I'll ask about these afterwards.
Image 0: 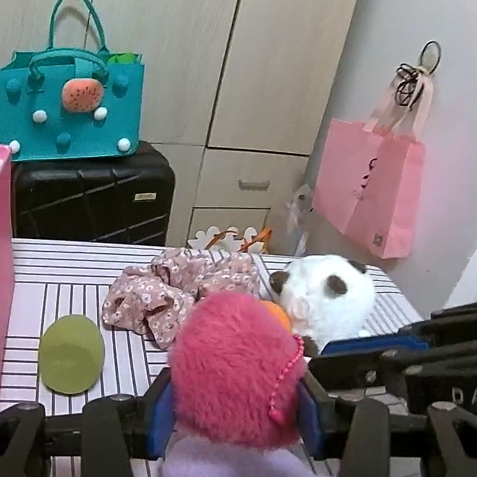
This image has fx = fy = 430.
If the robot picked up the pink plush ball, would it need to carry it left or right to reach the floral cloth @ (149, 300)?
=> left
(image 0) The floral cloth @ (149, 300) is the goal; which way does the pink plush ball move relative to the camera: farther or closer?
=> farther
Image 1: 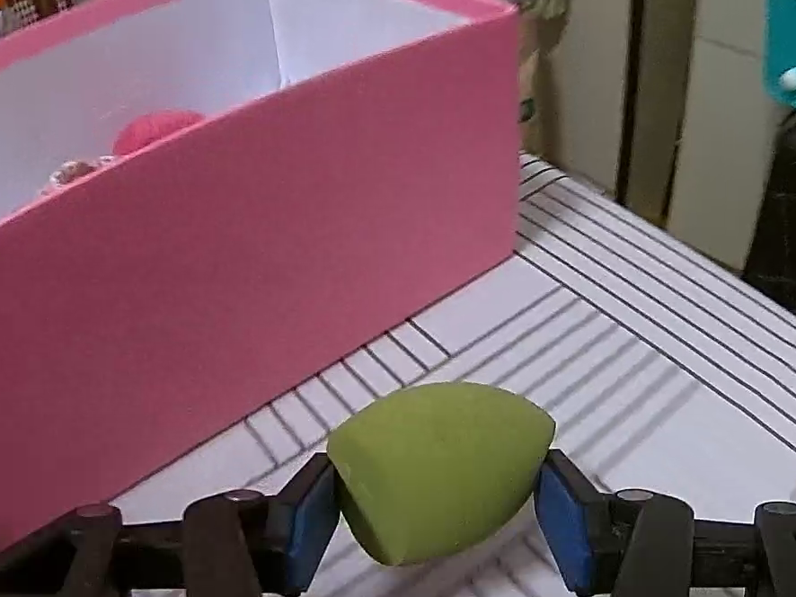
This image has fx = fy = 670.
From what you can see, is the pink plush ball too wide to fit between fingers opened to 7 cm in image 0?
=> no
